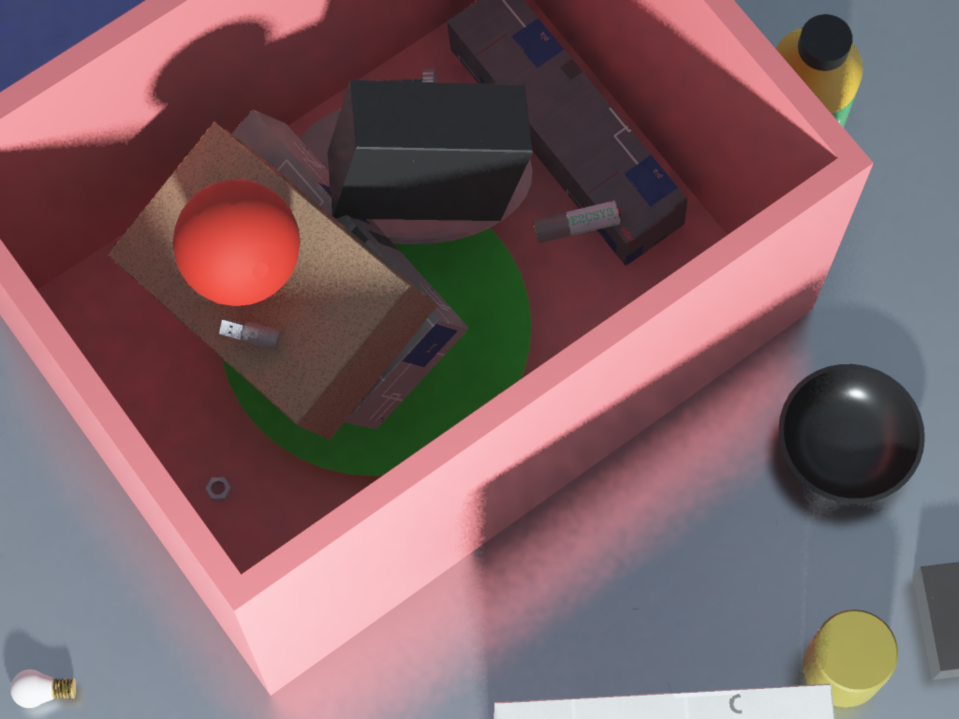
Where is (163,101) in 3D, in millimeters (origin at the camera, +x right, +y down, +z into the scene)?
(-178, -145, 1300)

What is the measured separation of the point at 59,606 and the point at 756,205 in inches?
18.38

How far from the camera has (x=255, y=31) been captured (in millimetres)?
1301

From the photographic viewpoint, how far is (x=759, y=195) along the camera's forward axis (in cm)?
132.5

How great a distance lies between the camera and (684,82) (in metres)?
1.321

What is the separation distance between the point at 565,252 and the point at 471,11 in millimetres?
159

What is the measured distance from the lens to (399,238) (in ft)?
4.382

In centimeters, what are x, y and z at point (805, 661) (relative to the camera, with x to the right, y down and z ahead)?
(18.6, 17.3, 131.7)

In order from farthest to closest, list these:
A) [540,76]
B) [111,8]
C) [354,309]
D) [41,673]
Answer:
1. [111,8]
2. [540,76]
3. [41,673]
4. [354,309]

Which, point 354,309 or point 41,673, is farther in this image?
point 41,673

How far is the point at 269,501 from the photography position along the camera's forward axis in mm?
1357

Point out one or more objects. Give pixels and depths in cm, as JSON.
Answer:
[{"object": "battery", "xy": [577, 222], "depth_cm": 135.9}, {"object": "nut", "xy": [214, 482], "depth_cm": 135.5}]

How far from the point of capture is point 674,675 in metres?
1.328

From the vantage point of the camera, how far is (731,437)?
4.509 feet

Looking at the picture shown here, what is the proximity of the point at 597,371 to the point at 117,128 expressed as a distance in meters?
0.315

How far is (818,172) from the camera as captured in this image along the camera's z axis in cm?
119.1

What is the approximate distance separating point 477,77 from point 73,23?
0.538m

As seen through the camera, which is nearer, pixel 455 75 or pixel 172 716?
pixel 172 716
